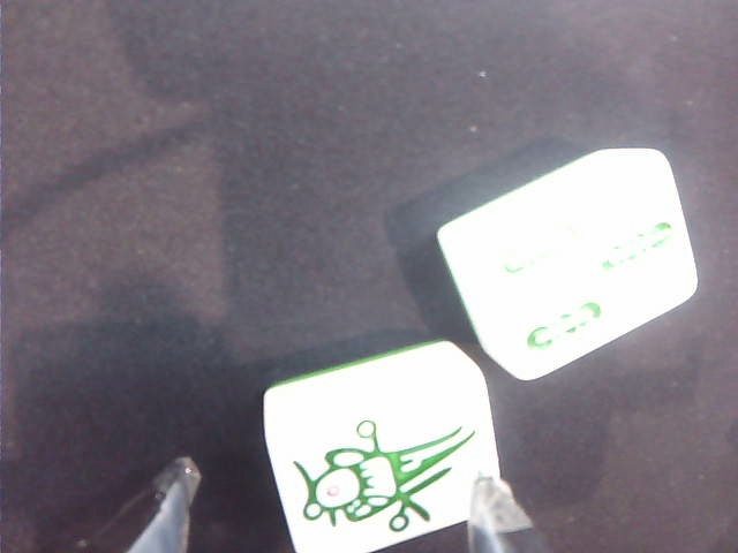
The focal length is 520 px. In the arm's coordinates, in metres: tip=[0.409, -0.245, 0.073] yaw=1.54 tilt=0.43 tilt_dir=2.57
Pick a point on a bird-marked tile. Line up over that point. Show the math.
Bird-marked tile: at (381, 460)
Spot straight below the gripper: (323, 472)
Error right in the picture ≈ 0.012 m
Error up in the picture ≈ 0.001 m
Picture right, in the arm's axes = (cos(yaw), sin(yaw)) = (cos(1.54), sin(1.54)) = (0.031, 1.000)
Picture up, in the arm's axes = (-sin(yaw), cos(yaw)) = (-1.000, 0.031)
Move = error right · picture right + error up · picture up = 0.012 · (0.031, 1.000) + 0.001 · (-1.000, 0.031) = (-0.001, 0.012) m
Target = tip + move = (0.409, -0.245) + (-0.001, 0.012) = (0.408, -0.233) m
Distance to move = √((-0.001)² + 0.012²) = 0.012 m
Lined up before moving (within 0.02 m)? 0.012 < 0.02, so yes
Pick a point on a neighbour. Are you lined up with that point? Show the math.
Neighbour: at (570, 258)
Spot straight below the gripper: (323, 472)
Error right in the picture ≈ 0.048 m
Error up in the picture ≈ 0.041 m
Picture right, in the arm's axes = (cos(yaw), sin(yaw)) = (cos(1.54), sin(1.54)) = (0.031, 1.000)
Picture up, in the arm's axes = (-sin(yaw), cos(yaw)) = (-1.000, 0.031)
Move = error right · picture right + error up · picture up = 0.048 · (0.031, 1.000) + 0.041 · (-1.000, 0.031) = (-0.040, 0.049) m
Target = tip + move = (0.409, -0.245) + (-0.040, 0.049) = (0.369, -0.196) m
Distance to move = √((-0.040)² + 0.049²) = 0.063 m
Lined up (within 0.02 m)? 0.063 ≥ 0.02, so no
